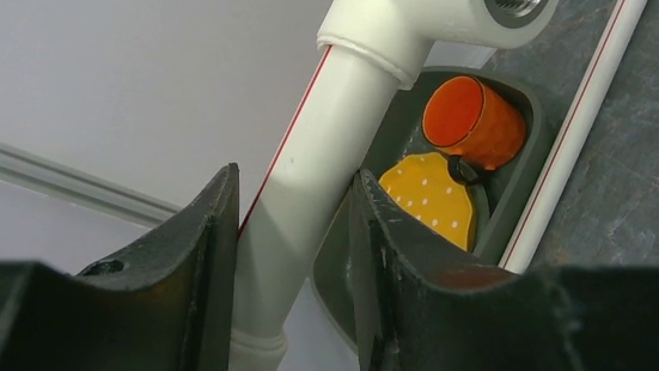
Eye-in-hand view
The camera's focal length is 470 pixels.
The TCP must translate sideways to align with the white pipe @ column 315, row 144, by 5 mm right.
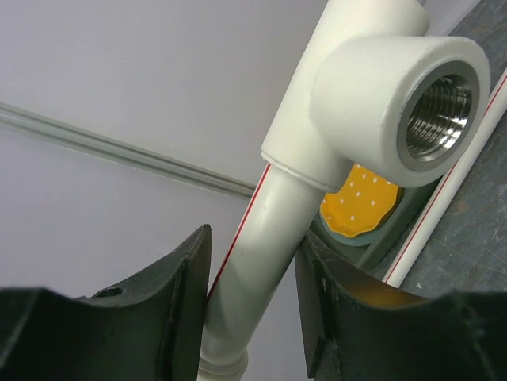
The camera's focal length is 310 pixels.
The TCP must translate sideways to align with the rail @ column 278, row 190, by 9 mm right.
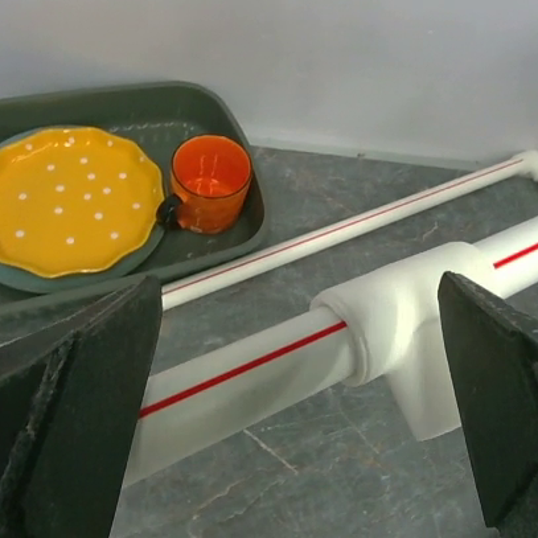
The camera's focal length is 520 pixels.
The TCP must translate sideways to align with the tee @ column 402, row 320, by 34 mm right.
